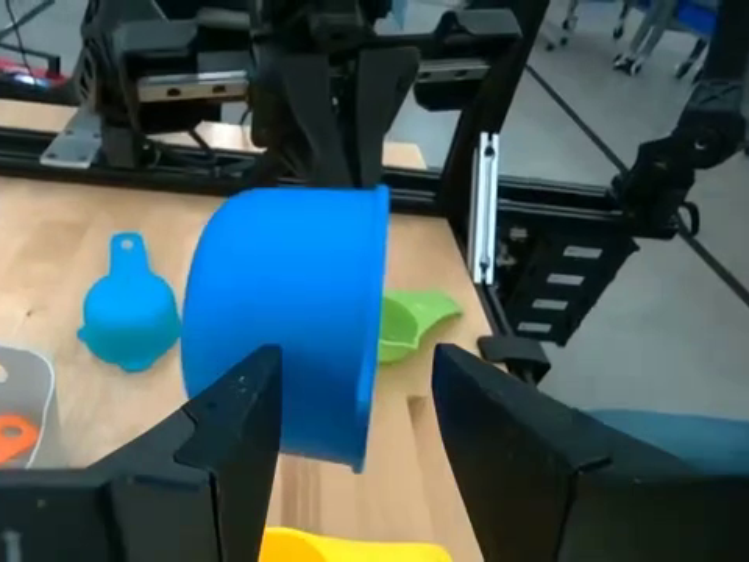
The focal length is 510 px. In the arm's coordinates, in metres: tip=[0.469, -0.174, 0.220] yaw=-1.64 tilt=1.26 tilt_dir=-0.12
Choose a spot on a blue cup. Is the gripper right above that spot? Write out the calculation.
Blue cup: at (284, 283)
Spot straight below the gripper: (342, 416)
Error right in the image ≈ -0.016 m
Error up in the image ≈ 0.021 m
Image right, in the arm's axes = (cos(yaw), sin(yaw)) = (cos(-1.64), sin(-1.64)) = (-0.069, -0.998)
Image up, in the arm's axes = (-sin(yaw), cos(yaw)) = (0.998, -0.069)
Move = error right * image right + error up * image up = -0.016 * (-0.069, -0.998) + 0.021 * (0.998, -0.069) = (0.022, 0.015) m
Target = tip + move = (0.469, -0.174) + (0.022, 0.015) = (0.491, -0.159) m
Length of the move = sqrt(0.022^2 + 0.015^2) = 0.027 m
Lined up (within 0.02 m)? 0.027 >= 0.02, so no
